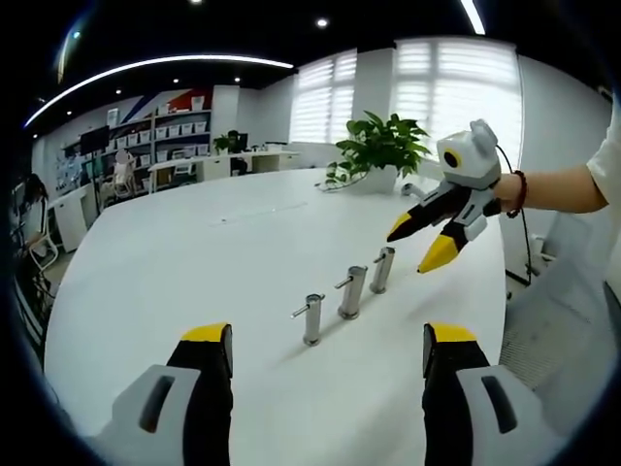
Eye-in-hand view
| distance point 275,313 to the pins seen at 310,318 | 7 cm. |
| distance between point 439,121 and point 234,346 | 268 cm. |
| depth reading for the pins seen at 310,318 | 18 cm. |
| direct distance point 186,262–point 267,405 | 27 cm. |
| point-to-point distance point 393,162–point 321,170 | 68 cm. |
